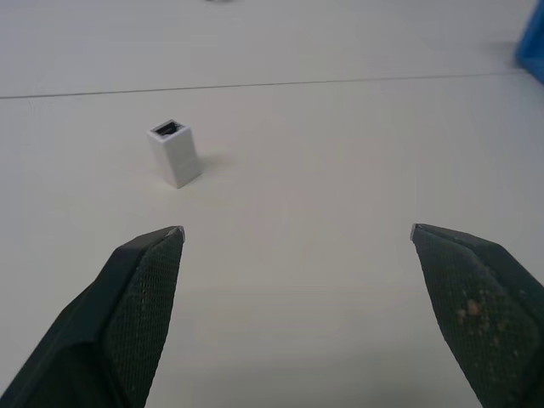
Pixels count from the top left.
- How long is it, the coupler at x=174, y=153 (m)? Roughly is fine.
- 0.04 meters
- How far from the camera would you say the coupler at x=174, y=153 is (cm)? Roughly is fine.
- 19 centimeters
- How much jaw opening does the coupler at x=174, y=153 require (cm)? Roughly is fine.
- 2 centimeters
